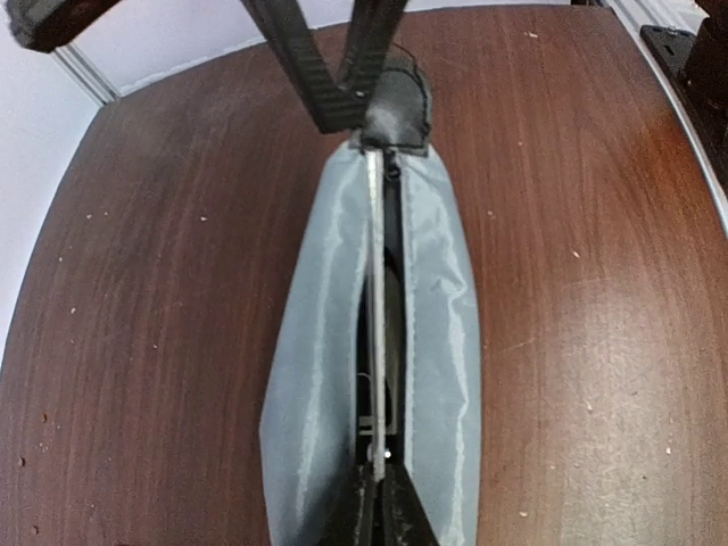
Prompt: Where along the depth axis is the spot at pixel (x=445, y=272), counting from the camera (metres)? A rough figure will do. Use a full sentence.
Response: The spot at pixel (x=445, y=272) sits 0.13 metres from the camera.

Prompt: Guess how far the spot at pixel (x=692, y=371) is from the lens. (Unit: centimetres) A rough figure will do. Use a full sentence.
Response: The camera sees the spot at pixel (x=692, y=371) at a depth of 16 centimetres.

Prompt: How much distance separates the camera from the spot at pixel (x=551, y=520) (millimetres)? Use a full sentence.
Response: The distance between the lens and the spot at pixel (x=551, y=520) is 155 millimetres.

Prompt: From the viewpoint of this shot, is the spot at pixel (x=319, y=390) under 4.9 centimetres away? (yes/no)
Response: no

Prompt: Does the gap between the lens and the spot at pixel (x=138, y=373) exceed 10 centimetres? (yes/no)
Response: yes

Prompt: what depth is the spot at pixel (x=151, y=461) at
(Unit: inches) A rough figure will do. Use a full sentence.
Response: The spot at pixel (x=151, y=461) is at a depth of 9 inches.

